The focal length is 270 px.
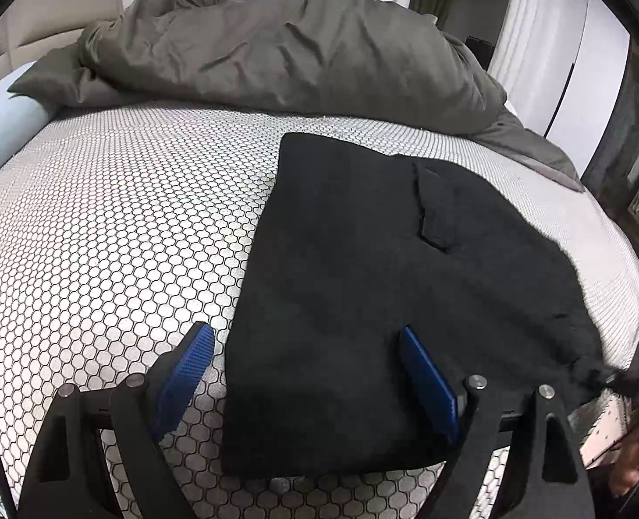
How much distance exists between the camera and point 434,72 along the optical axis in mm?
461

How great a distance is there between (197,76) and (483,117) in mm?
737

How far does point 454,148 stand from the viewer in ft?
1.679

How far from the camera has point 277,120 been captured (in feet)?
1.405

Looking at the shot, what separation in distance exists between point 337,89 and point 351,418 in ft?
1.743

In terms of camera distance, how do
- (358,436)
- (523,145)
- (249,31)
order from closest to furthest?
(358,436) < (249,31) < (523,145)

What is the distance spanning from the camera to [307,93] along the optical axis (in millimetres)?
448

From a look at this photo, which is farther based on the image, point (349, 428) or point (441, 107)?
point (441, 107)

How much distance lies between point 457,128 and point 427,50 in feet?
0.697

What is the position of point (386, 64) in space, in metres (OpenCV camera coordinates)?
(0.142, -0.396, 0.430)

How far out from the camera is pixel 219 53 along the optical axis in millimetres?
402

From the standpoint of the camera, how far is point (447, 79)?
0.478m

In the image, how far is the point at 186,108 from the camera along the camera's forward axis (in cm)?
40.9

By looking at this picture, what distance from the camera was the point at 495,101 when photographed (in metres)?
0.589

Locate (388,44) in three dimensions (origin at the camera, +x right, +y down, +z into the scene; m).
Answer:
(0.153, -0.458, 0.424)

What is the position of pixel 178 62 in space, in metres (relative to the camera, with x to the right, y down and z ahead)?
(-0.280, -0.398, 0.375)

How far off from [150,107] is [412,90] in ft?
1.777

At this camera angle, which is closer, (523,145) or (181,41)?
(181,41)

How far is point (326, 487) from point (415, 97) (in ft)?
2.050

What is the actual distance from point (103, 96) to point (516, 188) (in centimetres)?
94.6

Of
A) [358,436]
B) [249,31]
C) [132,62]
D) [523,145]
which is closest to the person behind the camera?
[358,436]

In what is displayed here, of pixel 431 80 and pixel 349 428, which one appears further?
pixel 431 80

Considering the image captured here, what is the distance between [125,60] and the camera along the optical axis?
323mm
